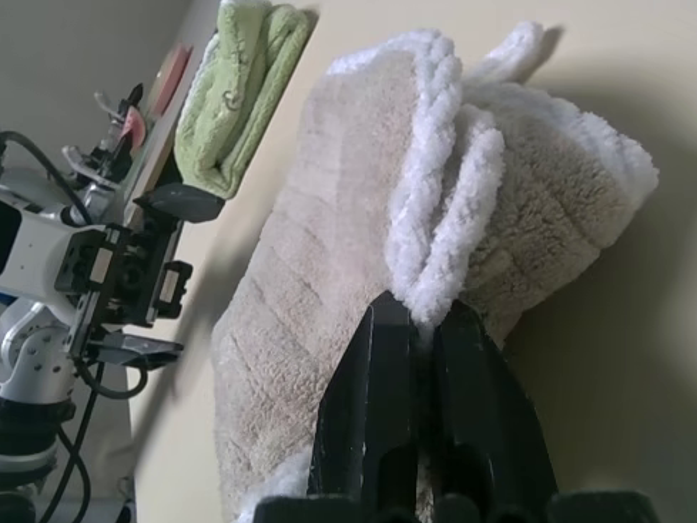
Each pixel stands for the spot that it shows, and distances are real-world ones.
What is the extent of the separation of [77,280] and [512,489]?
0.30 meters

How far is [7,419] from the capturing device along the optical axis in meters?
0.38

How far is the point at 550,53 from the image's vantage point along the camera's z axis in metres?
0.18

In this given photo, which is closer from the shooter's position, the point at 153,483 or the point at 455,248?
the point at 455,248

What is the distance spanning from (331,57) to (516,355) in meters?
0.29

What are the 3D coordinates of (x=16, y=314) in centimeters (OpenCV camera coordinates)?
(-22.1, 3.5, 37.3)

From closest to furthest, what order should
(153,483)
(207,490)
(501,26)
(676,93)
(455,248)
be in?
(455,248) < (676,93) < (501,26) < (207,490) < (153,483)

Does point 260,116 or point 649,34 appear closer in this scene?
point 649,34

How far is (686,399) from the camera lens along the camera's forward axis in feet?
0.35

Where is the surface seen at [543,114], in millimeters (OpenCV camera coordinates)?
(43, -32, 123)

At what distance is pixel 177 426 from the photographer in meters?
0.37

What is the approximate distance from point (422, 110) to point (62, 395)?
37.6 cm

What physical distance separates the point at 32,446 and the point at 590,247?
40.8 cm

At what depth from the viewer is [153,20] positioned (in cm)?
164.3

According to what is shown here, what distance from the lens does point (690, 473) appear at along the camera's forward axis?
0.10 m

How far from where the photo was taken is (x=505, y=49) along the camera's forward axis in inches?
7.58

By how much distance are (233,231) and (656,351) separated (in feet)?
1.14

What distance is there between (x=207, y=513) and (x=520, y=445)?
0.788 feet

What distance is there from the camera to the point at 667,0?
14.9cm

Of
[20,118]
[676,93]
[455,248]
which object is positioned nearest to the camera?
[455,248]

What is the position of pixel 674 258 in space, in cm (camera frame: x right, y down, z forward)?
(7.1, -0.1, 12.0)

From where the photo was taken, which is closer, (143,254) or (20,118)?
(143,254)

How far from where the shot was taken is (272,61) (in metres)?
0.46
